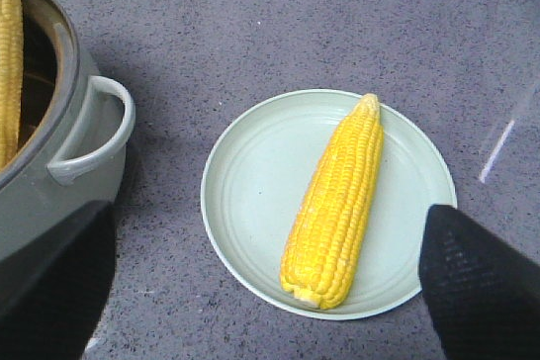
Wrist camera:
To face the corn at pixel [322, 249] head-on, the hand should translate 3.2 cm right and 13.2 cm down.
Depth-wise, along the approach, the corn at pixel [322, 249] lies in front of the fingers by 17.4 cm.
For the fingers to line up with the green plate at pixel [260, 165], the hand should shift 1.2 cm left.
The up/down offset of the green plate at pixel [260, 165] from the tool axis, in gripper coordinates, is 11.8 cm down.
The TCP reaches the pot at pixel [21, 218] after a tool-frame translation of 14.6 cm left, 8.7 cm down and 14.4 cm forward.
